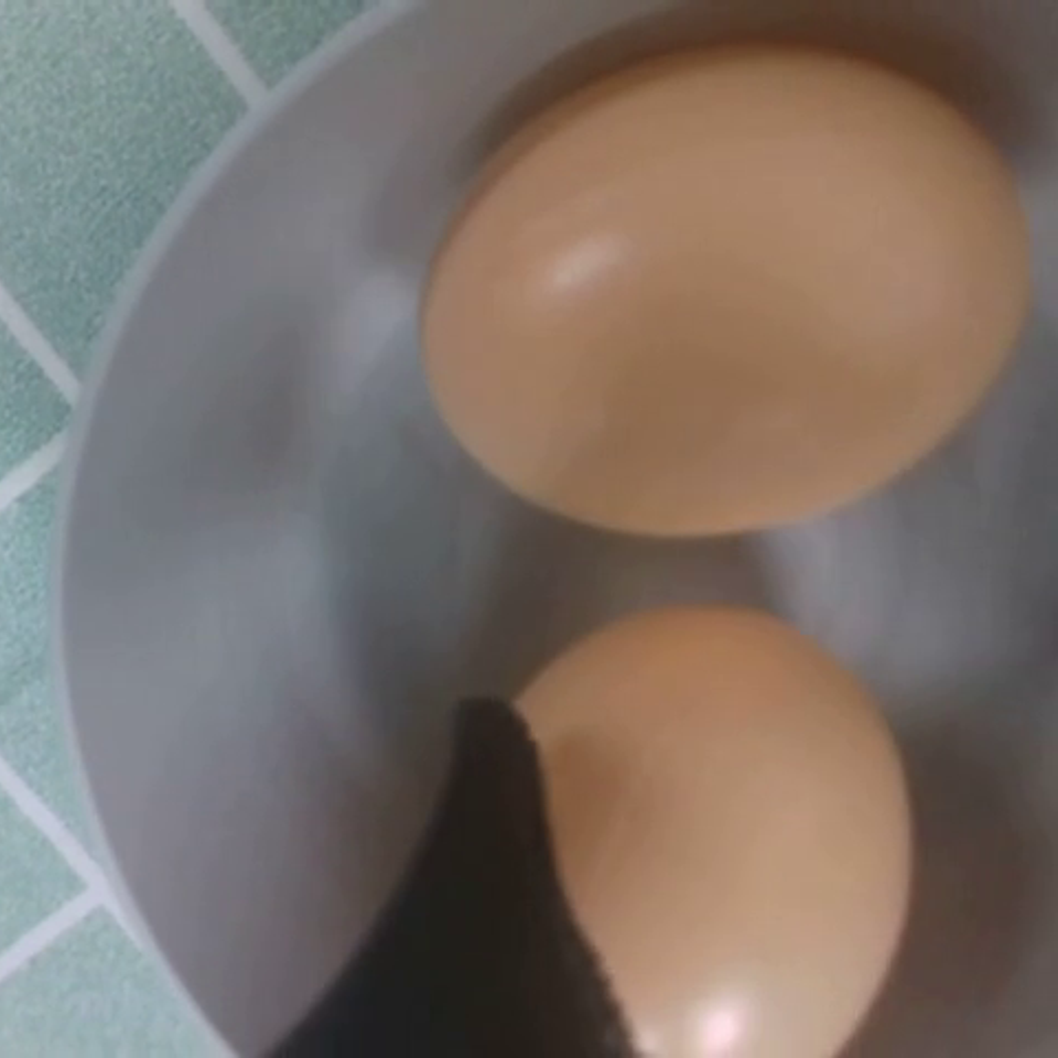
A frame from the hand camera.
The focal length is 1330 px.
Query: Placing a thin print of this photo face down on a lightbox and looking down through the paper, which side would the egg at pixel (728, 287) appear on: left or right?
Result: Left.
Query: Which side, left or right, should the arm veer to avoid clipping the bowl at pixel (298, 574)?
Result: Right.
